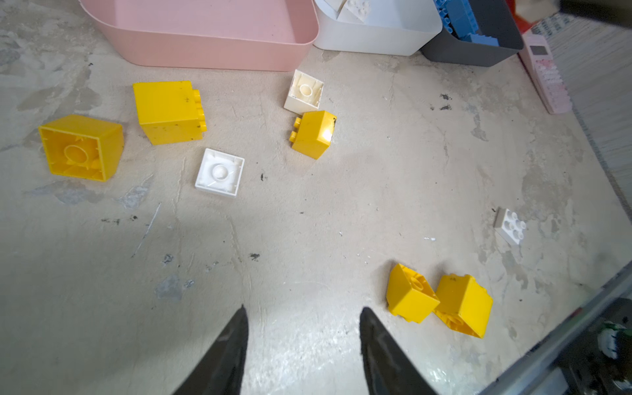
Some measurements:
Query: Specify the displacement of the fingertips to the white lego at pixel <222, 166>, resolved along the gripper's left-right, up-down and forward-back axes. Answer in centimeters.
Result: 6.5 left, 2.2 up and 11.2 forward
Query: tool tip to the pink tray at pixel <156, 44>, distance please
Answer in centimeters. Leave out the unit.
Result: 21.0
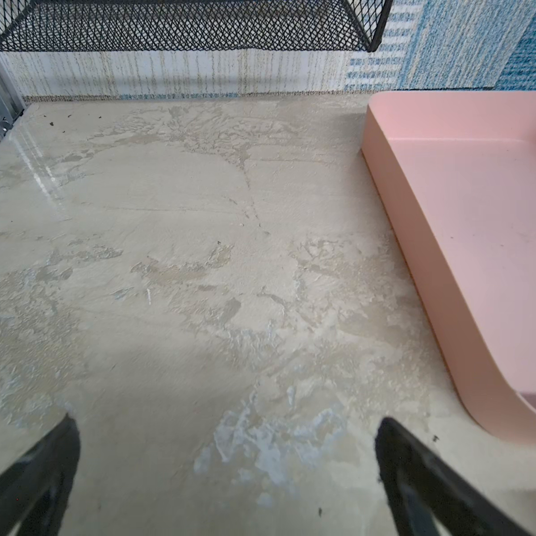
Query: Specify the displacement of the fingertips to the pink rounded plastic tray at pixel <527, 199>, resolved along the gripper's left-right, up-down and forward-back axes. Answer in centimeters.
Result: 24.9 right, 1.8 up and 17.4 forward
